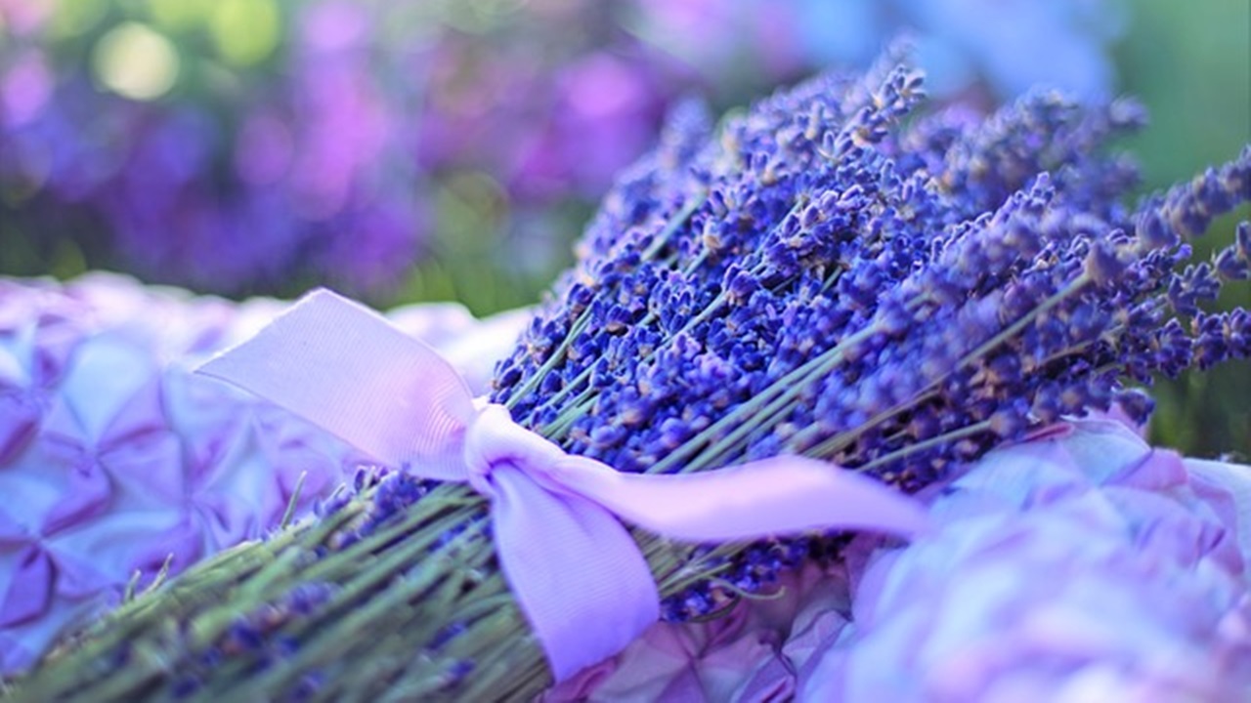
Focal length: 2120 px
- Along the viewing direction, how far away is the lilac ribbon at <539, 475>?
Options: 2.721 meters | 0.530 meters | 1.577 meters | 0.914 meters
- 0.530 meters
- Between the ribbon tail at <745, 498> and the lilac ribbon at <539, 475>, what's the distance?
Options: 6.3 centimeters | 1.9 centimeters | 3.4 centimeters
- 6.3 centimeters
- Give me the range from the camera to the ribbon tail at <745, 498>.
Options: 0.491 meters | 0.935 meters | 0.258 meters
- 0.491 meters
